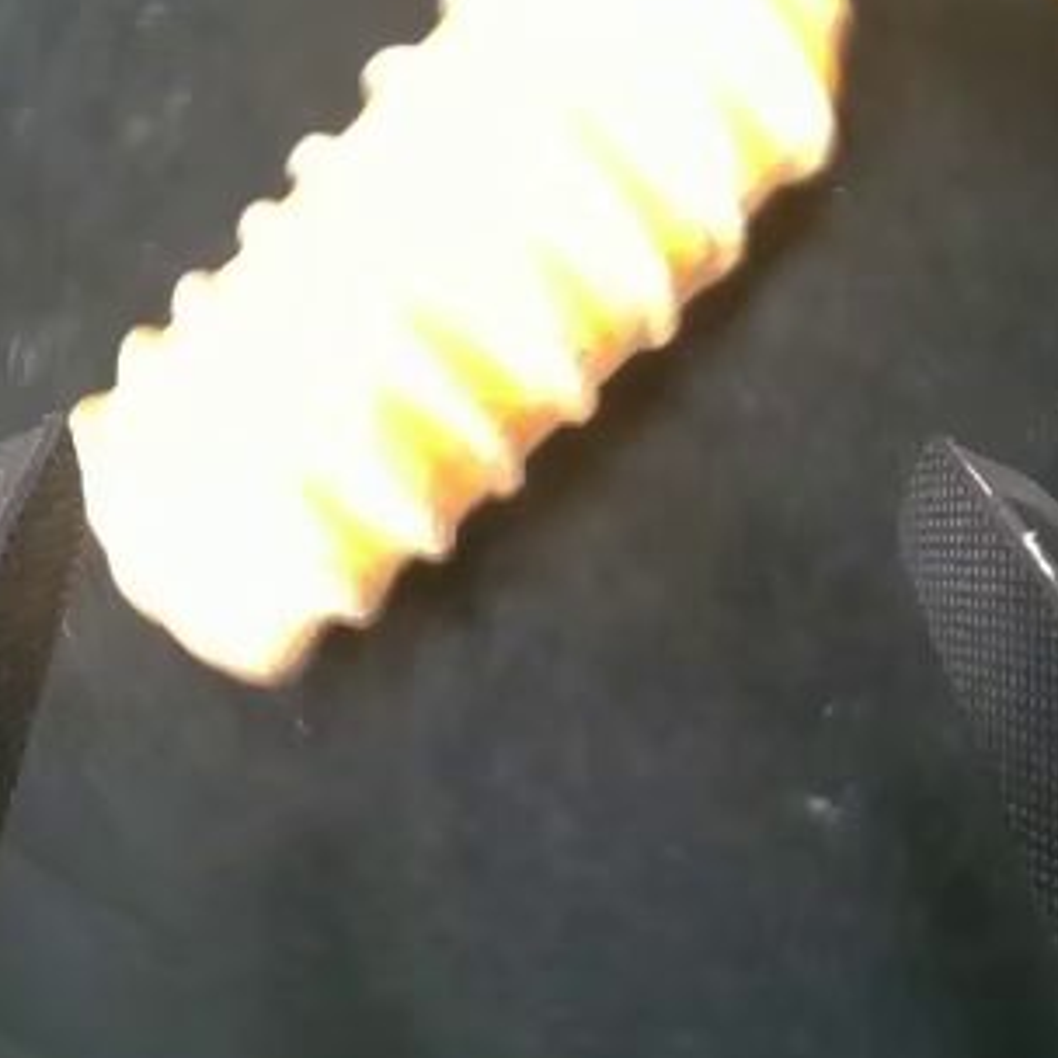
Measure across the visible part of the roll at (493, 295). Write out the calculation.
Real span ≈ 6.3 cm
Endpoints: (324, 133), (596, 393)
Span in pixels = sqrt((596 - 324)^2 + (393 - 133)^2) = 376 px
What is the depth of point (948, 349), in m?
0.187
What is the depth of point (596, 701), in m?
0.191
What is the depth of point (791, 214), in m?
0.193
